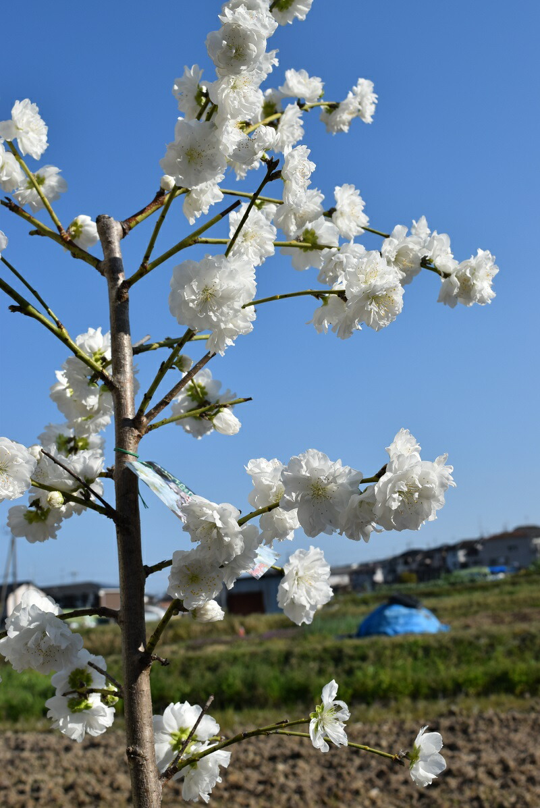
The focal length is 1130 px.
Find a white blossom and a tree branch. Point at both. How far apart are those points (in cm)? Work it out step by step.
White blossom: at (213, 298), depth ~ 97.7 cm
Tree branch: at (179, 246), depth ~ 106.1 cm
Gap across the image ~ 6.8 cm
Depth gap = 106.1 - 97.7 = 8.4 cm
Total distance = sqrt(gap across the image**2 + depth gap**2) = sqrt(6.8**2 + 8.4**2) = 10.8 cm
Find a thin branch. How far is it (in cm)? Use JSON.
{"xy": [349, 744], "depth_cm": 99.7}
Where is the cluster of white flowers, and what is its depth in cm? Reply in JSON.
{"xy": [443, 262], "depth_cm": 118.2}
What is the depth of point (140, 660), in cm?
99.6
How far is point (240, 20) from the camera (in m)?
0.960
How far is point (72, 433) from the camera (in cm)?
123.7
